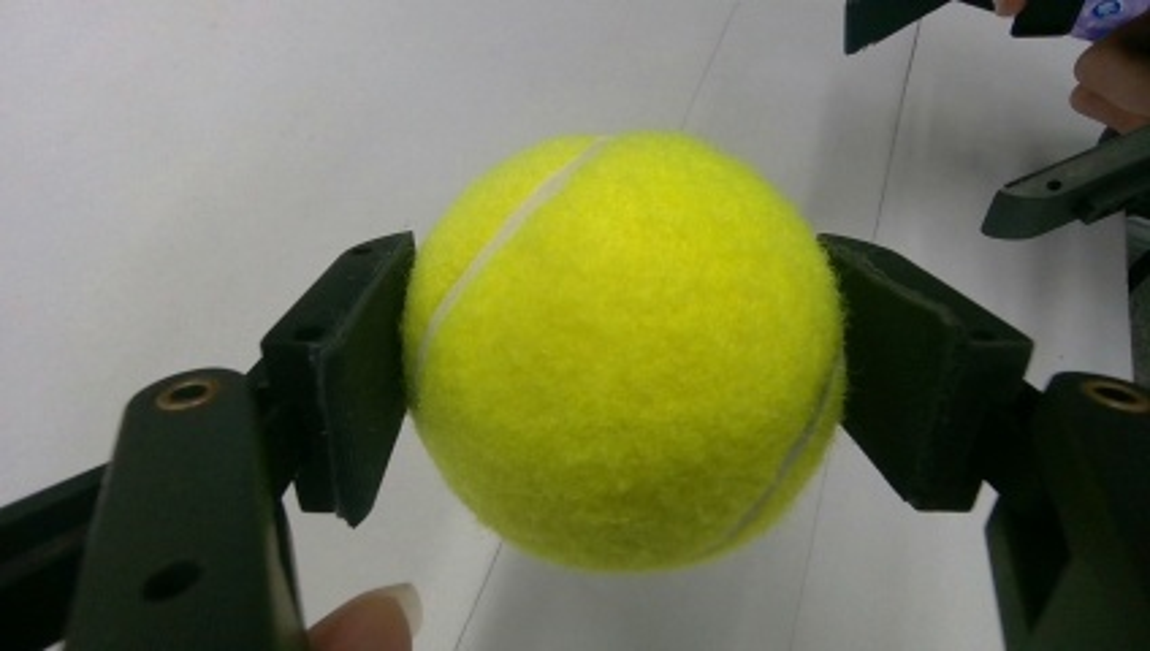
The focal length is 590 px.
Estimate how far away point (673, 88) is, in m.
0.276
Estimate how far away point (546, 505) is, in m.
0.078
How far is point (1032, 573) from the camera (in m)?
0.065
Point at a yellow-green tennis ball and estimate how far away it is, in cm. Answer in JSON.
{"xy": [625, 318], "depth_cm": 7.3}
